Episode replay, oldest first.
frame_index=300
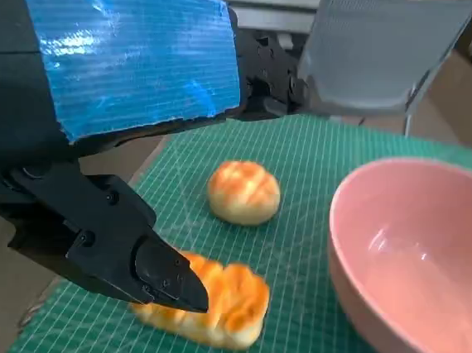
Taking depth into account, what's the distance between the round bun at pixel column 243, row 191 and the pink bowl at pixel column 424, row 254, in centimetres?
19.0
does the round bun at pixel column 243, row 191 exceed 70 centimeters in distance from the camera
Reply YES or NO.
NO.
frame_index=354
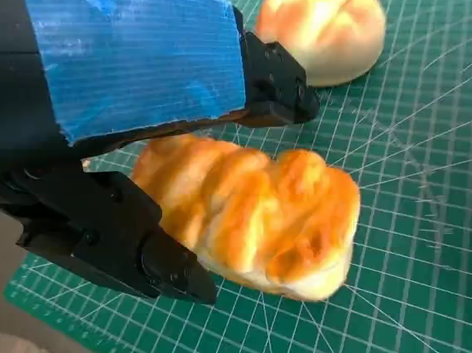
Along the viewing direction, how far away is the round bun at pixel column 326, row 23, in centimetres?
17.3
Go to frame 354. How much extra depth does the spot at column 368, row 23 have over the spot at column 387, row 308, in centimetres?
4.1
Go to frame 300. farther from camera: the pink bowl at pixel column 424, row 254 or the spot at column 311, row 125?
spot at column 311, row 125
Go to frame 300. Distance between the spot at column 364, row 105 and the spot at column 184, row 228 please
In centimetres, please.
86.5
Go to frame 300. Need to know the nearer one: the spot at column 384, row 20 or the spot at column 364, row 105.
spot at column 384, row 20
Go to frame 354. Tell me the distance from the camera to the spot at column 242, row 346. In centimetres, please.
13.9
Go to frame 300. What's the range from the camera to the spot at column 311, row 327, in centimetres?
27.3
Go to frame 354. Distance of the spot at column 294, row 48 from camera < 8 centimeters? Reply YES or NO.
NO.
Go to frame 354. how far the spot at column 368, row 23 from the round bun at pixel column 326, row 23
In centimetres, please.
2.3
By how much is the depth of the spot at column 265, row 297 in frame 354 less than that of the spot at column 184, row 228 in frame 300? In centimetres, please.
19.4
